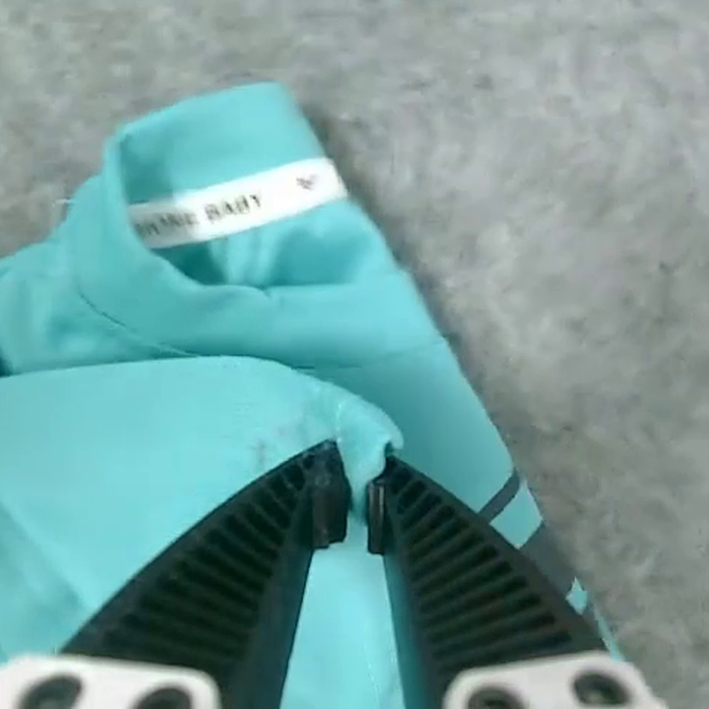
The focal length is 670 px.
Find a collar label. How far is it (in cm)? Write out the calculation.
Pixel: (231, 201)
Opposite edges: (138, 231), (340, 178)
Size in pixels = sqrt((340 - 138)^2 + (231 - 178)^2) = 209 px
True size ≈ 5.2 cm
Distance from the camera = focal length * true size / size in pixels = 670 * 5.2 / 209 = 16.7 cm
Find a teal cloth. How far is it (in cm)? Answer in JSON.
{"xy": [180, 429], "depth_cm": 15.4}
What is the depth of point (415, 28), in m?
0.17
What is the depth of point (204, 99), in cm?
16.1
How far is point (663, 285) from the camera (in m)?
0.19
